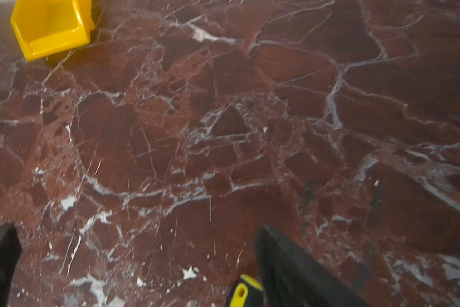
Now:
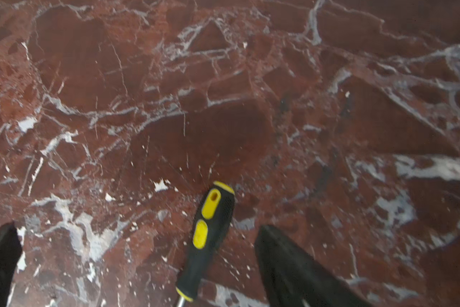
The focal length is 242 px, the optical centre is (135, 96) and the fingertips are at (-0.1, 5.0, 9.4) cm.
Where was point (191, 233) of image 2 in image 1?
out of view
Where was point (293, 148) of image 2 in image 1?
[323, 240]
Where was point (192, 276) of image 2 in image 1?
out of view
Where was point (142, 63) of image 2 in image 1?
[169, 146]
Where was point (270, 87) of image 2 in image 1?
[293, 172]
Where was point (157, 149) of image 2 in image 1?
[184, 234]
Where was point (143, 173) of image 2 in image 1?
[172, 258]
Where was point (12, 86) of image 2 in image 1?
[57, 165]
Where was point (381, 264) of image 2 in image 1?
out of view
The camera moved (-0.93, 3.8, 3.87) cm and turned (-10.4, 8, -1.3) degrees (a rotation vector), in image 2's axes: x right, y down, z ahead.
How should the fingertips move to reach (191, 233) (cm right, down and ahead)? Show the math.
In image 1: out of view, so can't triangulate
Depth by eye: about 20.8 cm
Right of the camera: about 4.9 cm
Down from the camera: about 11.0 cm
From the fingertips = (right, down, depth) - fingertips = (4.9, 11.0, 20.8) - (-0.1, 5.0, 9.4) = (5.0, 6.0, 11.4) cm
Between the fingers? no
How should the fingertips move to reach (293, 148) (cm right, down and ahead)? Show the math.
In image 1: (323, 240)
Lens distortion: small
Corrected for the turn = (323, 240) rotated by (10.4, -8, 1.3) degrees = (260, 180)
Parallax in x = 260 - 293 = -33 px
Pixels from centre = 260 - 135 = 125 px
Depth = (focal length * move right - pixels from centre * move ahead) / parallax = (242 * (-0.93) - 125 * 3.87) / (-33) = (-225.06 - 483.75) / (-33) = -708.81 / (-33) = 21.5 cm
Right of the camera: about 14.2 cm
Down from the camera: about 4.3 cm
From the fingertips = (right, down, depth) - fingertips = (14.2, 4.3, 21.5) - (-0.1, 5.0, 9.4) = (14.3, -0.7, 12.1) cm
Between the fingers? no
